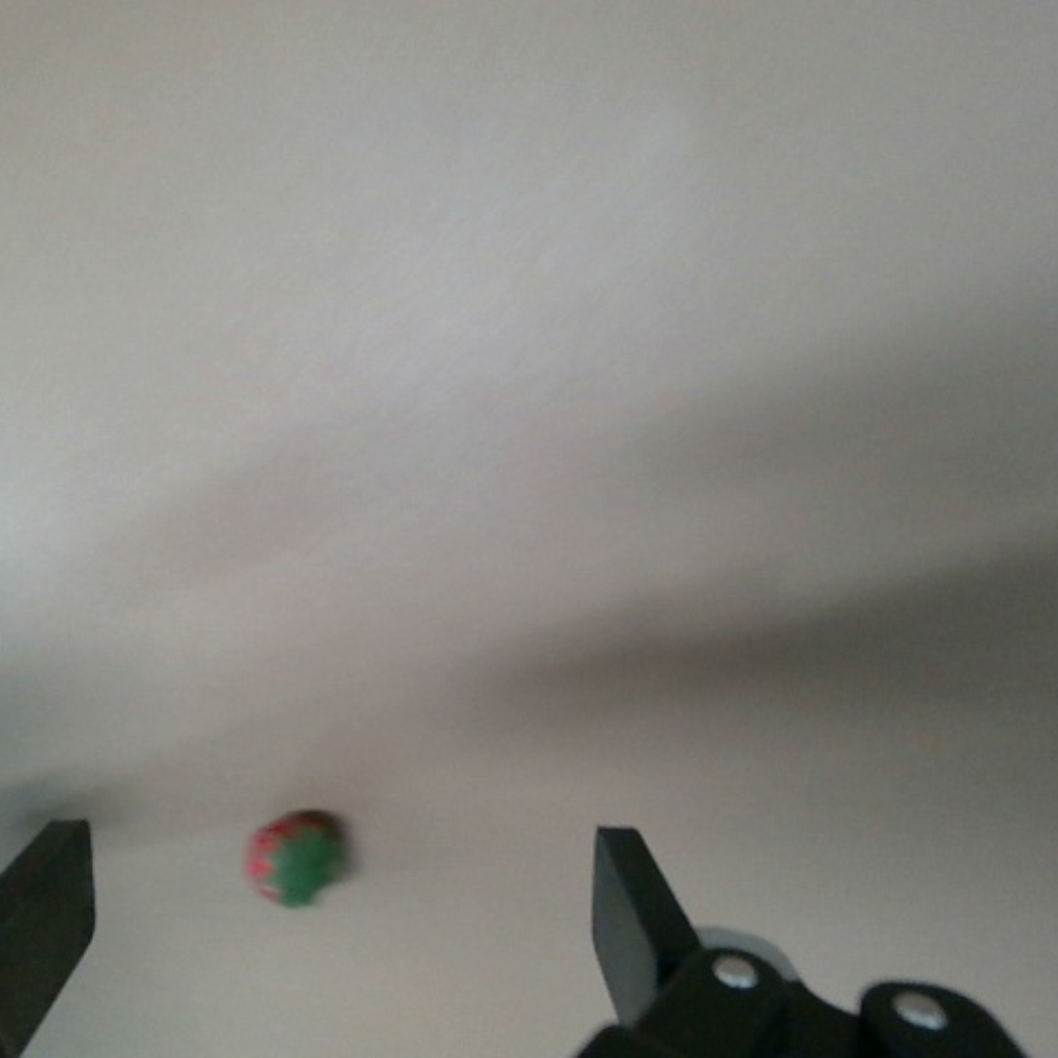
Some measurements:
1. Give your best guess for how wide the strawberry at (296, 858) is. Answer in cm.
4 cm.
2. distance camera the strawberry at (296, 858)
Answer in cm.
30 cm.
